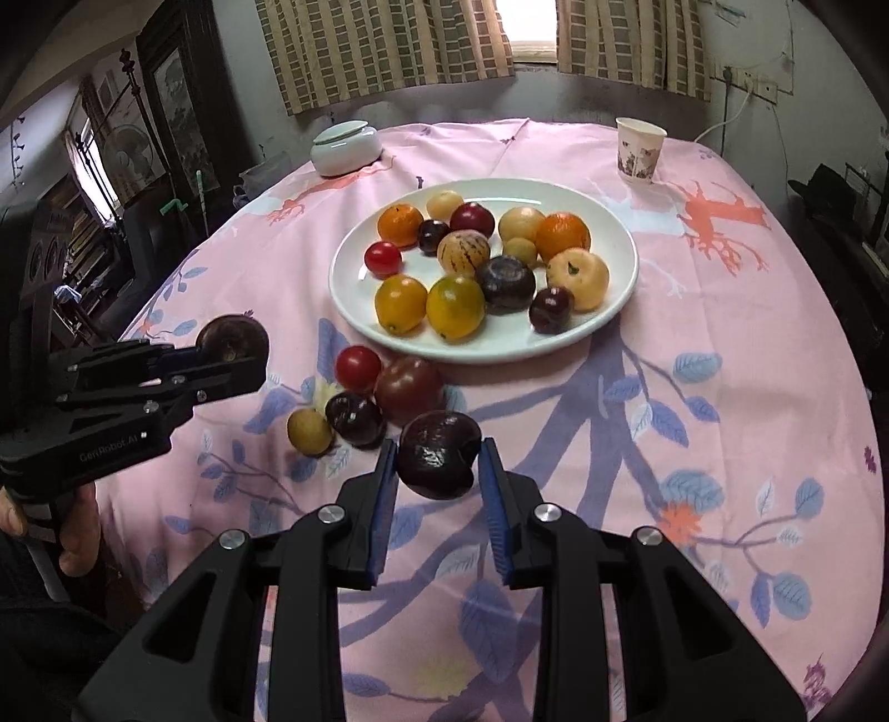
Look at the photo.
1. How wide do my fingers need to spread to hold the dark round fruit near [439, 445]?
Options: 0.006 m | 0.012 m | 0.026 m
0.026 m
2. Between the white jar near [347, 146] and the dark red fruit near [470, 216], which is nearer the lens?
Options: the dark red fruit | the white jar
the dark red fruit
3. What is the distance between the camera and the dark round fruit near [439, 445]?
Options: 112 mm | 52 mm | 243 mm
112 mm
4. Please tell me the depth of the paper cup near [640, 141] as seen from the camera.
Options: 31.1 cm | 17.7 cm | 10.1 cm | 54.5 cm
31.1 cm
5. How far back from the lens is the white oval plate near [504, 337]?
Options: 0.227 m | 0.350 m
0.227 m
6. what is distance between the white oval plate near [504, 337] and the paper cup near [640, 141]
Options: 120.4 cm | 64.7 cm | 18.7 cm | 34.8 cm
34.8 cm
